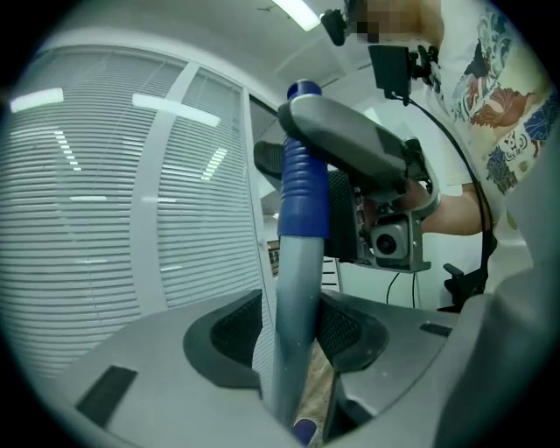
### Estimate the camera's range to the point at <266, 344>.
Roughly 525 mm.

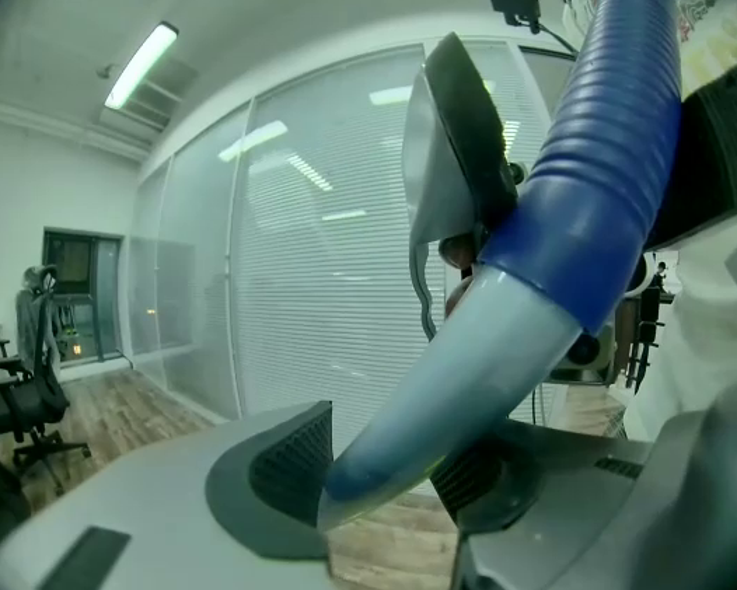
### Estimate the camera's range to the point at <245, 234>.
Roughly 1164 mm.

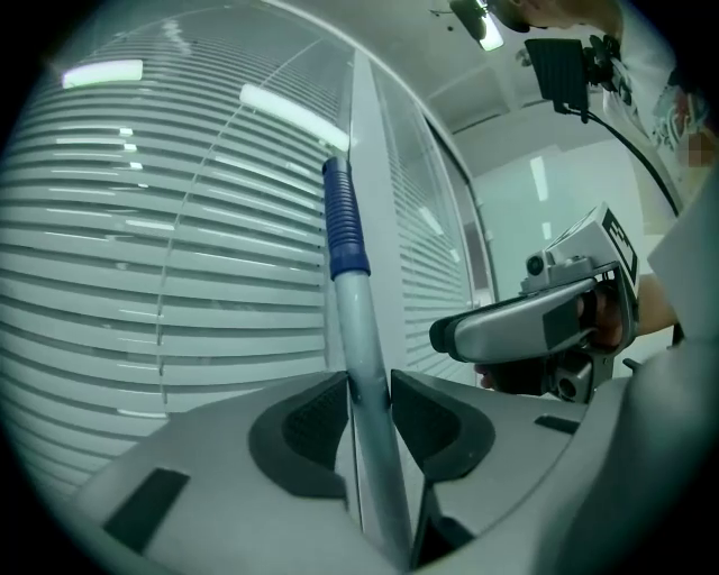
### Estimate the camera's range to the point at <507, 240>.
Roughly 1118 mm.

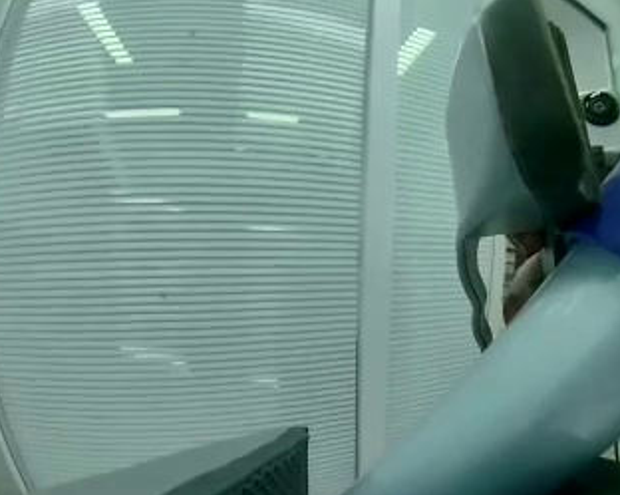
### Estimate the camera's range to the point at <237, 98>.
Roughly 829 mm.

